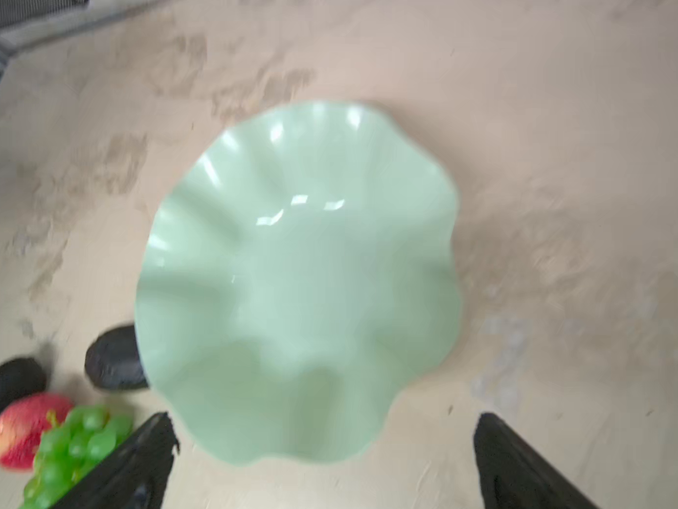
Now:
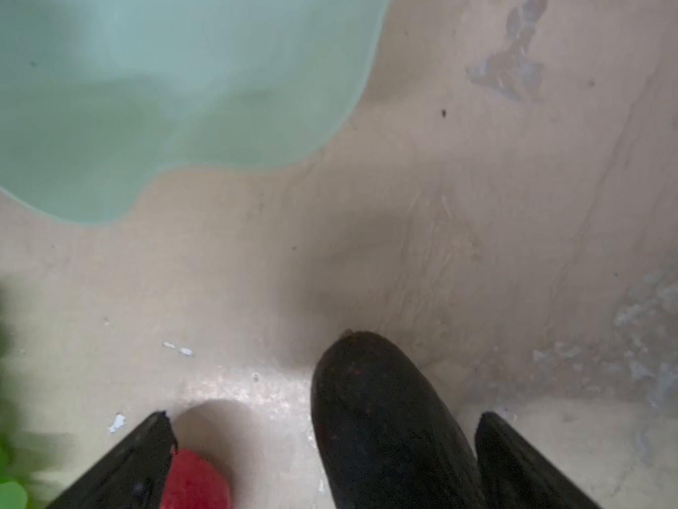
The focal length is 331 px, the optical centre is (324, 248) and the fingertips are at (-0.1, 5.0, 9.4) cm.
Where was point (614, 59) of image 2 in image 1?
[575, 401]
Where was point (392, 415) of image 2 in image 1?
out of view
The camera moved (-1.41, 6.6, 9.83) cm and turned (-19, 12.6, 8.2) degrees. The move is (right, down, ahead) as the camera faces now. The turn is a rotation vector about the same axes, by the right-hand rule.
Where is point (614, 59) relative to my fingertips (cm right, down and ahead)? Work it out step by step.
Match in image 1: (575, 401)
Lens distortion: small, but non-square pixels can throw off triangulation
Depth ≈ 13.5 cm
Right of the camera ≈ 11.9 cm
Down from the camera ≈ -7.2 cm
From the fingertips = (right, down, depth) - fingertips = (11.9, -7.2, 13.5) - (-0.1, 5.0, 9.4) = (12.0, -12.2, 4.1) cm
Between the fingers? no
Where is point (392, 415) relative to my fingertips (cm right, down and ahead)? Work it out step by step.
Match in image 1: out of view, so can't triangulate
Depth ≈ 10.7 cm
Right of the camera ≈ 2.2 cm
Down from the camera ≈ 5.1 cm
From the fingertips = (right, down, depth) - fingertips = (2.2, 5.1, 10.7) - (-0.1, 5.0, 9.4) = (2.3, 0.1, 1.3) cm
Between the fingers? maybe
